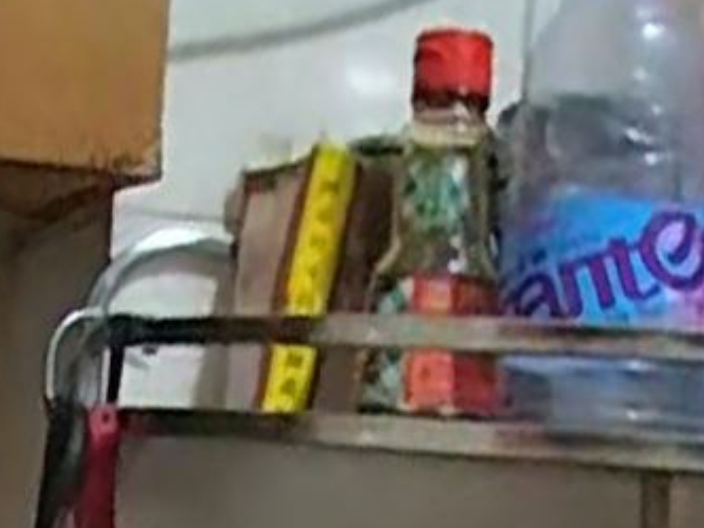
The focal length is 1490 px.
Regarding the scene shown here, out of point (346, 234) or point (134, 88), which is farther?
point (134, 88)

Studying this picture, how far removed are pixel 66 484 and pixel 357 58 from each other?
0.794 feet

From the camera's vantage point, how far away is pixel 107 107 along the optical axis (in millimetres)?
689

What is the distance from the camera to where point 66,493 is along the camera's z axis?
1.788 feet

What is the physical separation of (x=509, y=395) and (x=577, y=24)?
12.9cm

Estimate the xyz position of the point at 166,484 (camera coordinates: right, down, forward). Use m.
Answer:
(-0.078, 0.093, 0.624)

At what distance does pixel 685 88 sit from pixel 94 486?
0.25 metres

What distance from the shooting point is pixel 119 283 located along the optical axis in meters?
0.63

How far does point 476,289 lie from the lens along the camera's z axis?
51.9cm

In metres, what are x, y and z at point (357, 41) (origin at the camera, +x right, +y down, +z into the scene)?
(0.002, -0.099, 0.667)

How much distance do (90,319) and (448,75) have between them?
0.584 ft

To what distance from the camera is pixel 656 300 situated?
1.527 feet

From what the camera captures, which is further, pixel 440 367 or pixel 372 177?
pixel 372 177

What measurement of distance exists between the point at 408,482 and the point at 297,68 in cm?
18.5

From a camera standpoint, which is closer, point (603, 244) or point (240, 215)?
point (603, 244)

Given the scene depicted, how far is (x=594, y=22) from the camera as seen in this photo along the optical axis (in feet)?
1.70

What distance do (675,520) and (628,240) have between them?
0.26 m

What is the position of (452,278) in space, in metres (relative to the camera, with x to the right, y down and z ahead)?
(0.034, 0.005, 0.518)

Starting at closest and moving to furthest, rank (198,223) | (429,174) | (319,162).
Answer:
1. (429,174)
2. (319,162)
3. (198,223)

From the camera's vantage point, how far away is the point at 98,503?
0.55 m

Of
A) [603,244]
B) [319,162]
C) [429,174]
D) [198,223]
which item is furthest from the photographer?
[198,223]

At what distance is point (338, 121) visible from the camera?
675 millimetres

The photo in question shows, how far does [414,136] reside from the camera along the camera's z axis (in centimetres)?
53.8
